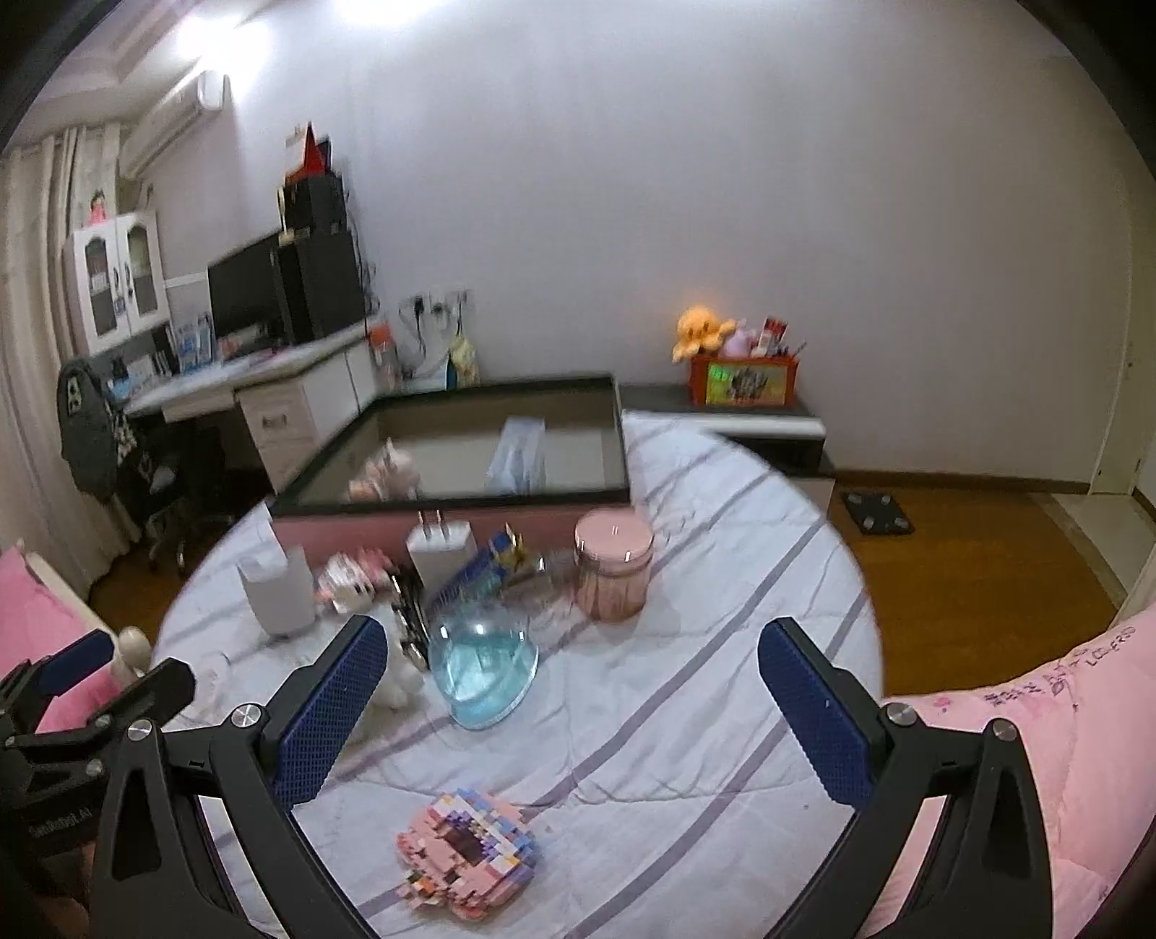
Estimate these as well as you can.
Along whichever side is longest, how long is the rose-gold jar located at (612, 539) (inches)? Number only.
2.6
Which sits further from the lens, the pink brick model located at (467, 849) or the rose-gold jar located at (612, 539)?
rose-gold jar
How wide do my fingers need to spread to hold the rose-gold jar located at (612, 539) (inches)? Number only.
1.6
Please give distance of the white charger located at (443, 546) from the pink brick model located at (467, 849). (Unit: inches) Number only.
6.8
